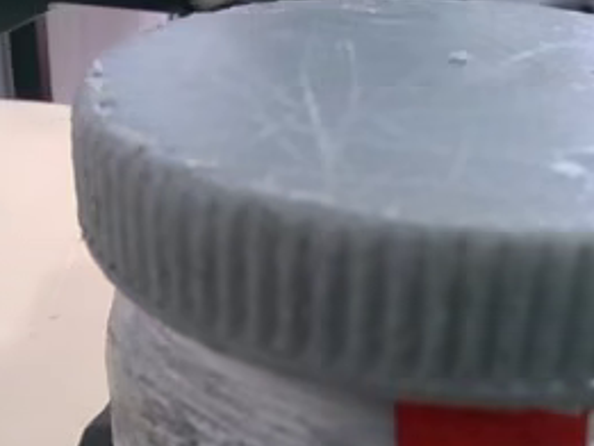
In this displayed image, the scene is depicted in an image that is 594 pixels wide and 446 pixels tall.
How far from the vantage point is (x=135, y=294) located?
57mm

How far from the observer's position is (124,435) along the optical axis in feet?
0.198

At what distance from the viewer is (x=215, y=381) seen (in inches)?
2.13

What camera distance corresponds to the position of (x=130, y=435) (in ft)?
0.194
